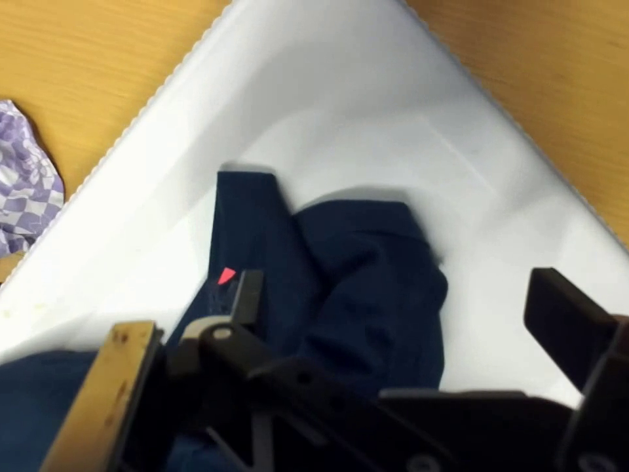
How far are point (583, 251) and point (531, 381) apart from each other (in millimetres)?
72

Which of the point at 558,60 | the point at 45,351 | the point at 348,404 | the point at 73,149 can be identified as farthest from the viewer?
the point at 73,149

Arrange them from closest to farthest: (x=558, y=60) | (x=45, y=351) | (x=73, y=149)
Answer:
1. (x=45, y=351)
2. (x=558, y=60)
3. (x=73, y=149)

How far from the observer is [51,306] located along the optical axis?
0.808 ft

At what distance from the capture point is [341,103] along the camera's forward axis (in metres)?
0.196

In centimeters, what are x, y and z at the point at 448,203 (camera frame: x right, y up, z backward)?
(5.7, 1.4, -20.6)

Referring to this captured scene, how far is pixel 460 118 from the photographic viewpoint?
19.1cm

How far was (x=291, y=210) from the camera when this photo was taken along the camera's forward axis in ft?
0.713

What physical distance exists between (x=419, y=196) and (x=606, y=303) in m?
0.096

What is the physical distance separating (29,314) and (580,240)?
266 mm

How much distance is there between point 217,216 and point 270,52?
0.073 metres

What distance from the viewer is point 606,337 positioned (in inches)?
4.57

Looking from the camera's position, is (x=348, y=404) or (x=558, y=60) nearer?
(x=348, y=404)

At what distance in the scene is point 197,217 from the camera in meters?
0.223

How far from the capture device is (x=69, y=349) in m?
0.258

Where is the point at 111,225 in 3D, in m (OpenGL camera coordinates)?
(-0.095, 0.005, -0.226)

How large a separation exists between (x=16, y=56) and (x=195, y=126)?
0.804ft

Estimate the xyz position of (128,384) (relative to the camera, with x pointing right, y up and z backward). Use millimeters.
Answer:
(-36, -28, -92)

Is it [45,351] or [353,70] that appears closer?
[353,70]

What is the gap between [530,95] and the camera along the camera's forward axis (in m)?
0.335

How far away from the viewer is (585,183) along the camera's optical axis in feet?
1.154

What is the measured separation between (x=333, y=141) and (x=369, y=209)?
33 mm

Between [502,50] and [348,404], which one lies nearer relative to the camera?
[348,404]
